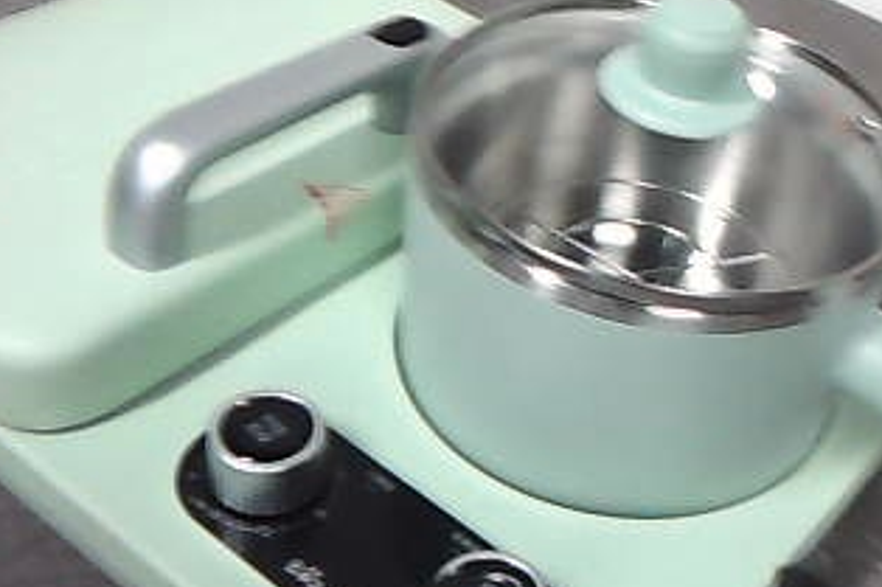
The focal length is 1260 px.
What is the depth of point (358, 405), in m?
0.404
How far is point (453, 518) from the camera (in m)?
0.375
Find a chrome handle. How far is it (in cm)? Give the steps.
Location: (380, 60)
Opposite edges: (107, 227), (437, 29)
Apparent size = √((437 - 107)² + (227 - 29)²) = 385 px
Physical size ≈ 13.3 cm
Distance from the camera = focal length · physical size / apparent size = 1260 · 13.3 / 385 = 43.5 cm
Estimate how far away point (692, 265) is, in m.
0.425
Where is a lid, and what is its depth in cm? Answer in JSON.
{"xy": [703, 133], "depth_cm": 35.9}
